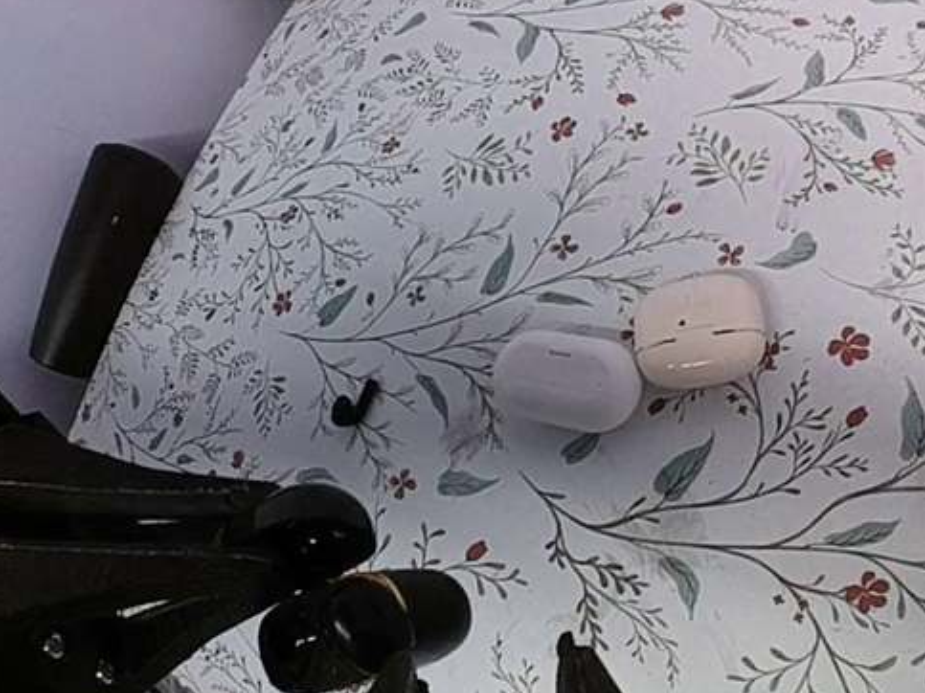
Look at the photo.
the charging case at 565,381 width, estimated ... 39 millimetres
